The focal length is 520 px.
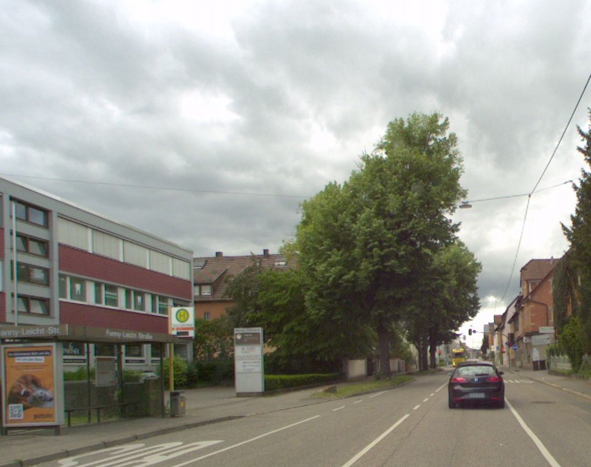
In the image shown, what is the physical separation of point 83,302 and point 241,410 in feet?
58.3

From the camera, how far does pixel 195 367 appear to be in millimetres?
43244

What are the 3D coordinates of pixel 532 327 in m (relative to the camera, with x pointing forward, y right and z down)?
(49.67, 24.00, 8.77)

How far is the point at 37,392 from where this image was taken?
45.1ft

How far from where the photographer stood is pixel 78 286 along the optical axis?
34.6 meters

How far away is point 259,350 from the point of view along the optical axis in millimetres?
25289

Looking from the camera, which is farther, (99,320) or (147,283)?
(147,283)

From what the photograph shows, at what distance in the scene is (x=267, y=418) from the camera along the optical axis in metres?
16.7

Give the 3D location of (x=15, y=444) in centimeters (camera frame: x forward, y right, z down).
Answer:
(1245, -562, 443)

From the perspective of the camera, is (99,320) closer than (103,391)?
No

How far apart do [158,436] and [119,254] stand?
25343 mm

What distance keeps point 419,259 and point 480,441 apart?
1049 inches

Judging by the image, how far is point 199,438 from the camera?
42.6 feet

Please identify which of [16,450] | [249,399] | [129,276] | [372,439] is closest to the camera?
[372,439]

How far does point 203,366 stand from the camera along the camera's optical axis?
142 ft

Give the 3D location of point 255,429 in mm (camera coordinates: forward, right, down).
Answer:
(13869, -1057, 4990)

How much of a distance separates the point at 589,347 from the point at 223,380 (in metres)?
28.5

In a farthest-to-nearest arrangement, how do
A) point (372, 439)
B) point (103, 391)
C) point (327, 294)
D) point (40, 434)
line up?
point (327, 294)
point (103, 391)
point (40, 434)
point (372, 439)

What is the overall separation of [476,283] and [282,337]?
41236 mm

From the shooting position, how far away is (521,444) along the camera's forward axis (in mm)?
7892

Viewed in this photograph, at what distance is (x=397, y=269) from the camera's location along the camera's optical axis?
30.7 metres

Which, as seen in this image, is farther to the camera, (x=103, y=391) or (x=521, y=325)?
(x=521, y=325)

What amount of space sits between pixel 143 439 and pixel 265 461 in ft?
18.9
